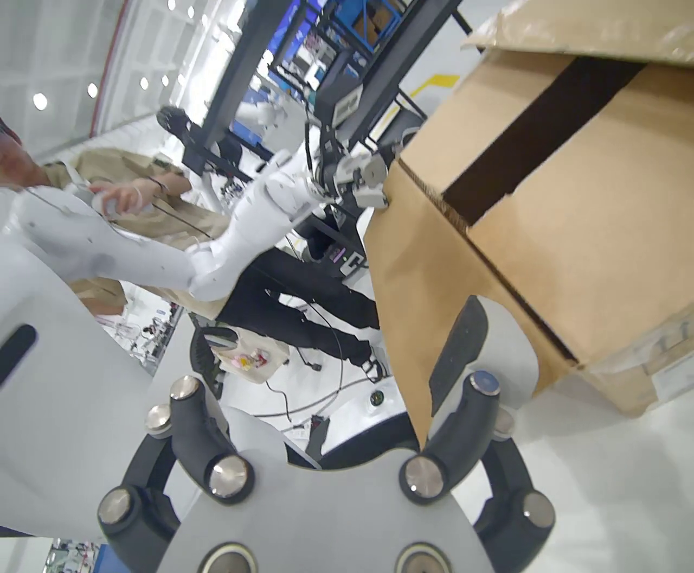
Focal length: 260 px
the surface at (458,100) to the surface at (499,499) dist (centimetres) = 33.9
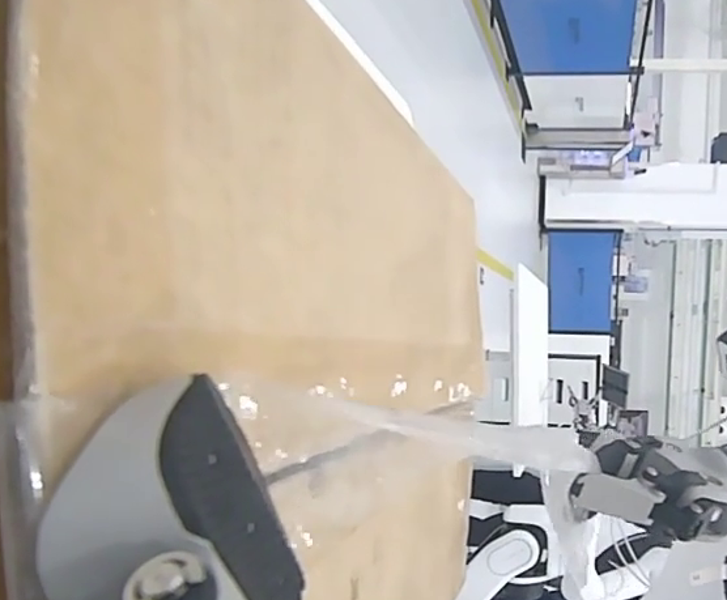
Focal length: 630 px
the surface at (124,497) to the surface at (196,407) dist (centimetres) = 2.0
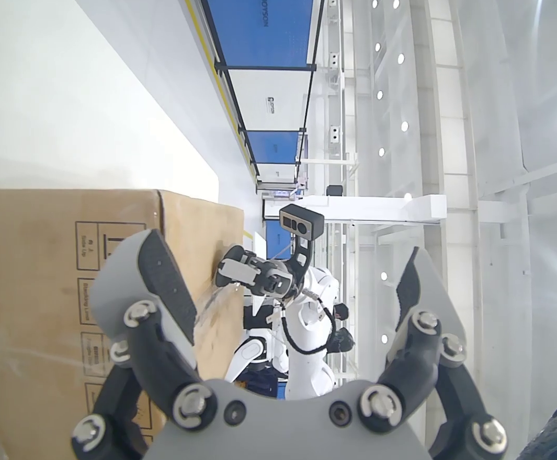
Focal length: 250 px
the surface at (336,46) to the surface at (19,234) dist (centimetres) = 723.0
